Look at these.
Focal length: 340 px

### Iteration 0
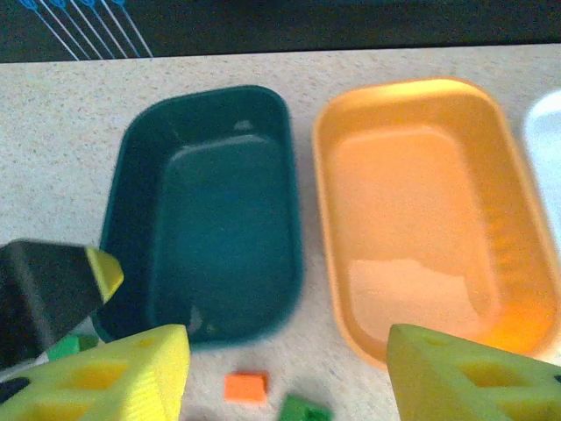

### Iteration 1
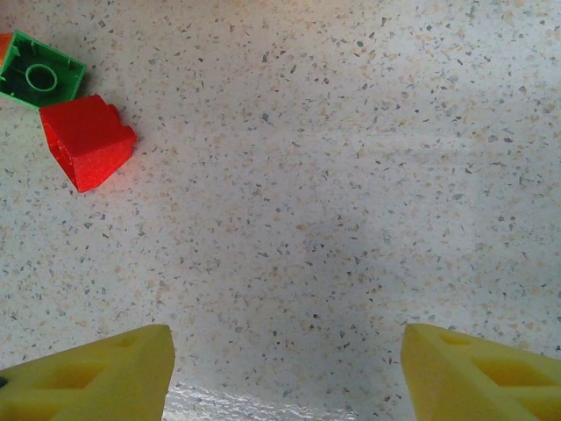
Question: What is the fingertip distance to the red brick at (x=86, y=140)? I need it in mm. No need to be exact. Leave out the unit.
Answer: 133

